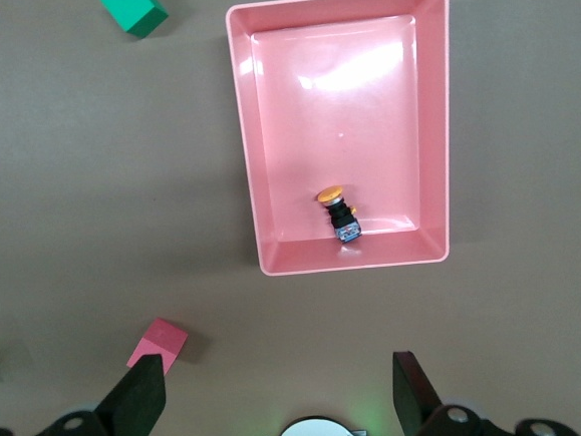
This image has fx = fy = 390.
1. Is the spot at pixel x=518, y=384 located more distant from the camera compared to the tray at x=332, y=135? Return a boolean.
true
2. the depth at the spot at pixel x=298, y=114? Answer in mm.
544mm
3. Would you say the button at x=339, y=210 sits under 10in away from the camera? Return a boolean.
false
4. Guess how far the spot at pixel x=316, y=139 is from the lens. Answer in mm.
552mm
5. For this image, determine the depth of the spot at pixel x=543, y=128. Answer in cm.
52.7cm
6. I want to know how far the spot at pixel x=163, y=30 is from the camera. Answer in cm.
52.3cm
